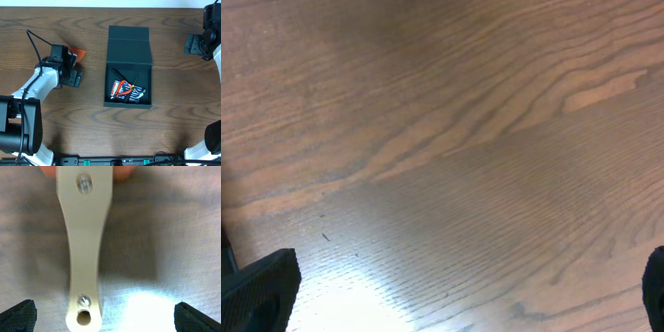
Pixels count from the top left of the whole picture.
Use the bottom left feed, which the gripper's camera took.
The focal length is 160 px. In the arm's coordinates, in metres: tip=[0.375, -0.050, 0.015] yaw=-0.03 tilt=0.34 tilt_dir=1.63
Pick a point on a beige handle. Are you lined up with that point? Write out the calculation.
Beige handle: at (83, 249)
Spot straight below the gripper: (106, 292)
Gap right in the image: about -0.015 m
Gap up in the image: about 0.036 m
Image right, in the arm's axes = (cos(yaw), sin(yaw)) = (cos(-0.03), sin(-0.03)) = (1.000, -0.030)
Image up, in the arm's axes = (-sin(yaw), cos(yaw)) = (0.030, 1.000)
Move = gap right * image right + gap up * image up = -0.015 * (1.000, -0.030) + 0.036 * (0.030, 1.000) = (-0.014, 0.036) m
Target = tip + move = (0.375, -0.050) + (-0.014, 0.036) = (0.361, -0.014) m
Length of the move = sqrt((-0.014)^2 + 0.036^2) = 0.039 m
Lined up (within 0.02 m)? 0.039 >= 0.02, so no
